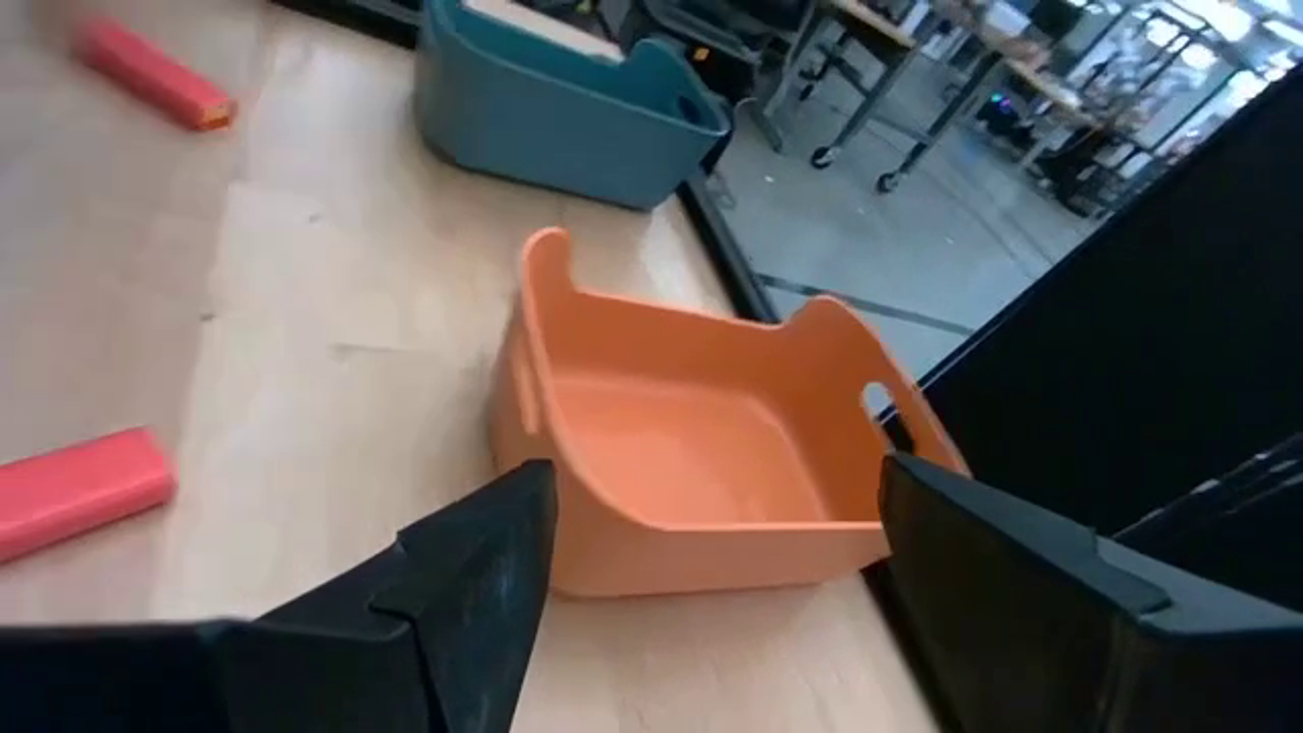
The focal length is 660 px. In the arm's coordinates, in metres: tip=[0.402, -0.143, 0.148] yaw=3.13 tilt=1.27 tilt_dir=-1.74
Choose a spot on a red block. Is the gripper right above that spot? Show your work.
Red block: at (74, 487)
Going straight down, the gripper lands: below the image
Error right in the image ≈ -0.133 m
Error up in the image ≈ 0.050 m
Image right, in the arm's axes = (cos(yaw), sin(yaw)) = (cos(3.13), sin(3.13)) = (-1.000, 0.012)
Image up, in the arm's axes = (-sin(yaw), cos(yaw)) = (-0.012, -1.000)
Move = error right × image right + error up × image up = -0.133 × (-1.000, 0.012) + 0.050 × (-0.012, -1.000) = (0.132, -0.052) m
New position = tip + move = (0.402, -0.143) + (0.132, -0.052) = (0.534, -0.195) m
Length of the move = √(0.132² + (-0.052)²) = 0.142 m
Lined up (within 0.02 m)? 0.142 ≥ 0.02, so no
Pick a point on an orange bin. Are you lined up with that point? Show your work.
Orange bin: at (695, 416)
Going straight down, the gripper lands: below the image
Error right in the image ≈ 0.083 m
Error up in the image ≈ 0.188 m
Image right, in the arm's axes = (cos(yaw), sin(yaw)) = (cos(3.13), sin(3.13)) = (-1.000, 0.012)
Image up, in the arm's axes = (-sin(yaw), cos(yaw)) = (-0.012, -1.000)
Move = error right × image right + error up × image up = 0.083 × (-1.000, 0.012) + 0.188 × (-0.012, -1.000) = (-0.085, -0.187) m
New position = tip + move = (0.402, -0.143) + (-0.085, -0.187) = (0.317, -0.330) m
Length of the move = √((-0.085)² + (-0.187)²) = 0.205 m
Lined up (within 0.02 m)? 0.205 ≥ 0.02, so no
